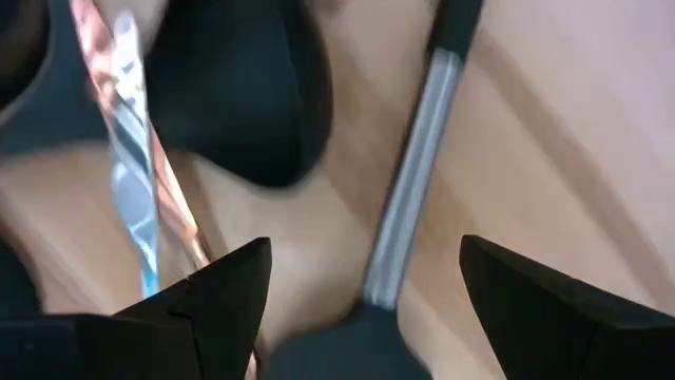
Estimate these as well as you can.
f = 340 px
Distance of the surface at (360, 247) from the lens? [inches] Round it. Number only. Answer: 7
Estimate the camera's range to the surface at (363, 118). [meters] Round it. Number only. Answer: 0.16
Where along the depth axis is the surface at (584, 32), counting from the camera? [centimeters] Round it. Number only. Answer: 16
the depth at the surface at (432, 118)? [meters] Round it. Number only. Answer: 0.16
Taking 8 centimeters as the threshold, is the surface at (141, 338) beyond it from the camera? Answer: Nope
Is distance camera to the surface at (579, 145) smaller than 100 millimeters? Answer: Nope
